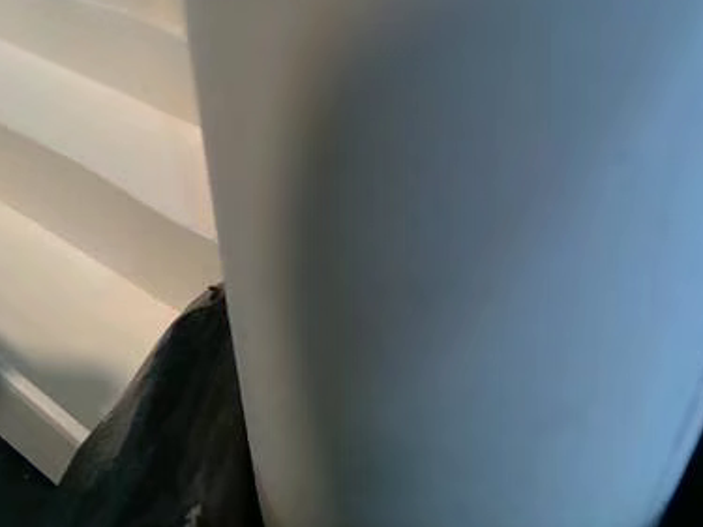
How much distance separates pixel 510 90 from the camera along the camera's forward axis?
0.047 meters

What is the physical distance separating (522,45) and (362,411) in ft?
0.088

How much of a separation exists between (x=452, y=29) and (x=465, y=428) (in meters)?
0.027

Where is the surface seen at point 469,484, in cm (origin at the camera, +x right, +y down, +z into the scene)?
(0.8, 1.6, 5.4)

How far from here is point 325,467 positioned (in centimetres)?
5.7

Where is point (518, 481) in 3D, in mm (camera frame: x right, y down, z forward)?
(12, 15, 54)

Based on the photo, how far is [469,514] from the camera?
0.182 feet

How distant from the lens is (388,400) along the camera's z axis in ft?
0.173

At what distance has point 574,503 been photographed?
0.056 meters

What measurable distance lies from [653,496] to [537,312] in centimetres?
2.1

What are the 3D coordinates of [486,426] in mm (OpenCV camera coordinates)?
(9, 11, 52)

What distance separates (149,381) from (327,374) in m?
0.022

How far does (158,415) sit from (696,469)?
0.144 ft

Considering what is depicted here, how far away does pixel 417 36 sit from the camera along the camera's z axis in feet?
0.152

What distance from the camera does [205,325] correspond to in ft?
0.238

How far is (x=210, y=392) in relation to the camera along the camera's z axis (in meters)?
0.065

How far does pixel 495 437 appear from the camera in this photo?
0.053 meters
